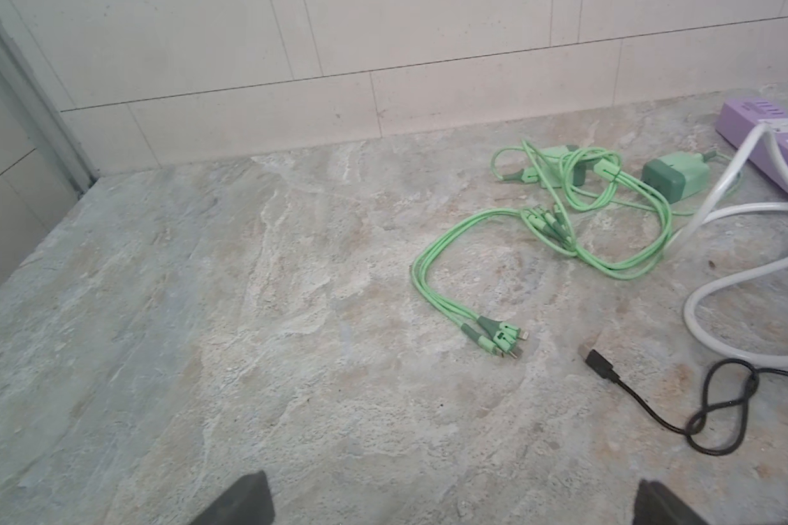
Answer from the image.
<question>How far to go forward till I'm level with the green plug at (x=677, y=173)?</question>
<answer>That'd be 32.3 centimeters.</answer>
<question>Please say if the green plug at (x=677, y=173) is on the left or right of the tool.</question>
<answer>Right for the green plug at (x=677, y=173).</answer>
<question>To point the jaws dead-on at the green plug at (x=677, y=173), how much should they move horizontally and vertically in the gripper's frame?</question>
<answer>It's 21.7 centimeters right and 3.1 centimeters down.</answer>
